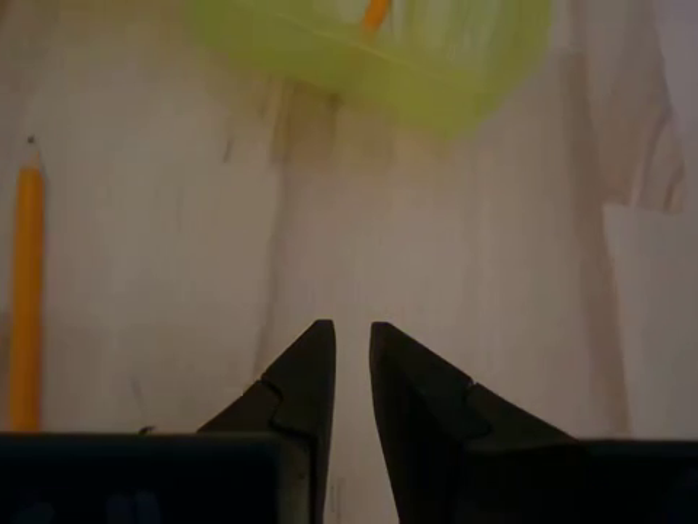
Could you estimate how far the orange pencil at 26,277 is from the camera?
I'd say 14.2 centimetres.
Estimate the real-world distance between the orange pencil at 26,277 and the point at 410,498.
About 13.4 centimetres apart.
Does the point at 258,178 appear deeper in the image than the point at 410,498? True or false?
true
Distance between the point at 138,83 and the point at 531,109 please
Straight line: 16.9 centimetres.
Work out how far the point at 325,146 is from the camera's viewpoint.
Somewhere near 18.6 centimetres.
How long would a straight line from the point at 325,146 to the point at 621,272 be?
Close to 13.4 centimetres.
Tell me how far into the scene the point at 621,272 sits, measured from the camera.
The camera is 20.4 centimetres from the point at 621,272.
